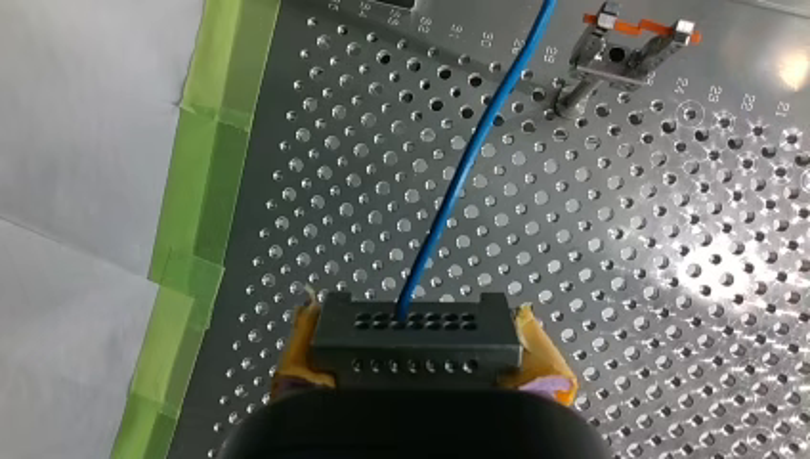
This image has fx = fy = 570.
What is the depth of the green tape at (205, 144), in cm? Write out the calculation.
Actual span ≈ 5.0 cm
Edge pixels: (160, 222), (229, 236)
Span in pixels = √((229 − 160)² + (236 − 222)²) = 70 px
Depth = focal length × actual span / span in pixels = 570 × 5.0 / 70 = 40.7 cm
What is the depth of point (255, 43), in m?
0.38
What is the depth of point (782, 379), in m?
0.36
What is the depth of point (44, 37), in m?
0.40
